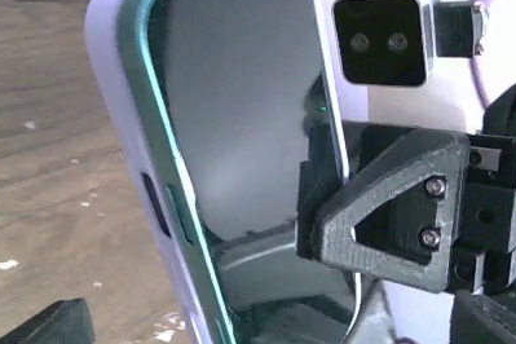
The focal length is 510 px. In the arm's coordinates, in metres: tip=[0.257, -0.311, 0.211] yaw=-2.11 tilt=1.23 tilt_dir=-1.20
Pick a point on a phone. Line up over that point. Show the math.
Phone: at (208, 44)
Going straight down, the gripper lands: left of the picture
Offset right in the picture ≈ -0.007 m (measured in the arm's xy plane; from this camera angle, the point appears right of the landing spot)
Offset up in the picture ≈ 0.063 m
Picture right, in the arm's axes = (cos(yaw), sin(yaw)) = (cos(-2.11), sin(-2.11)) = (-0.513, -0.858)
Picture up, in the arm's axes = (-sin(yaw), cos(yaw)) = (0.858, -0.513)
Move = offset right × picture right + offset up × picture up = -0.007 × (-0.513, -0.858) + 0.063 × (0.858, -0.513) = (0.058, -0.026) m
New position = tip + move = (0.257, -0.311) + (0.058, -0.026) = (0.315, -0.337) m
Distance to move = √(0.058² + (-0.026)²) = 0.064 m
Lined up to begin with (within 0.02 m)? 0.064 ≥ 0.02, so no
